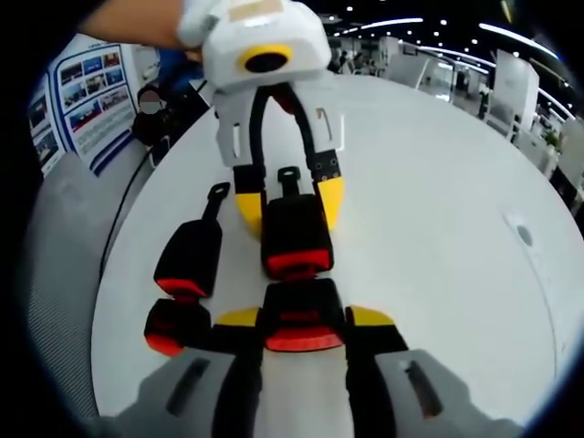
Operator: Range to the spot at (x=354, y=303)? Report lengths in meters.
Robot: 0.130 meters.
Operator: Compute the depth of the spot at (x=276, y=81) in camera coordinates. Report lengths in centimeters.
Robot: 10.6 centimeters.
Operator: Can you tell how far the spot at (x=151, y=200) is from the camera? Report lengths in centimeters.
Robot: 25.5 centimeters.
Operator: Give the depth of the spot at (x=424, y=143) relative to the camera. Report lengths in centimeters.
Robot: 28.6 centimeters.
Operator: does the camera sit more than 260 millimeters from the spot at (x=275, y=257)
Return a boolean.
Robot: False
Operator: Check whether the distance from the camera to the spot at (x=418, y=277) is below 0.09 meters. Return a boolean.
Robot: False
